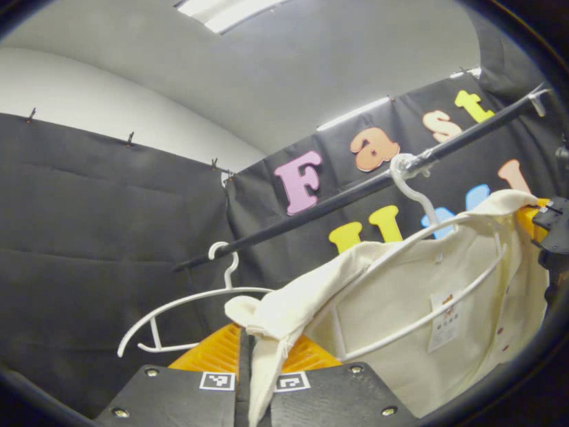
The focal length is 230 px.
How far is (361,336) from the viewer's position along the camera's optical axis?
0.495 feet

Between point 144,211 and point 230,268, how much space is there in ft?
2.533

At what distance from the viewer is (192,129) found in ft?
5.934

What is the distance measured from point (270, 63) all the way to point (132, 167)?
5.492 feet

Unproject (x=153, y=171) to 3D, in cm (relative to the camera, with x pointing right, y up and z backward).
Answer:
(-71.8, 26.1, -104.8)

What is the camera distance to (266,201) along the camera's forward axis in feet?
4.105

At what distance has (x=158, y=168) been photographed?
3.557 ft

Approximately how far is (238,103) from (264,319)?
251.4 cm

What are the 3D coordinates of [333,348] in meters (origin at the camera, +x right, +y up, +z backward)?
(0.043, -0.120, -0.142)

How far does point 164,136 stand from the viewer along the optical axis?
1.456 meters

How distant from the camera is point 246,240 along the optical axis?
336mm

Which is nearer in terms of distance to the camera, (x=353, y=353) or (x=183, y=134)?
(x=353, y=353)

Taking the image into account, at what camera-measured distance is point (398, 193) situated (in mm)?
837

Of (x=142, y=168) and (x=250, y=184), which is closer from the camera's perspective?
(x=142, y=168)

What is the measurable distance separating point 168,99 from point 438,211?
245.4 cm

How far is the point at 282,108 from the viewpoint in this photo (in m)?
2.242

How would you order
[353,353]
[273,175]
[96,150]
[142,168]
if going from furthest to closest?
[273,175] > [142,168] > [96,150] > [353,353]

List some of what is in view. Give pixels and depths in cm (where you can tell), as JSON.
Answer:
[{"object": "paper tag", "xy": [447, 317]}, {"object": "bare hanger", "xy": [187, 299]}, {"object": "shirt", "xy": [405, 306], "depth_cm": 16.3}]
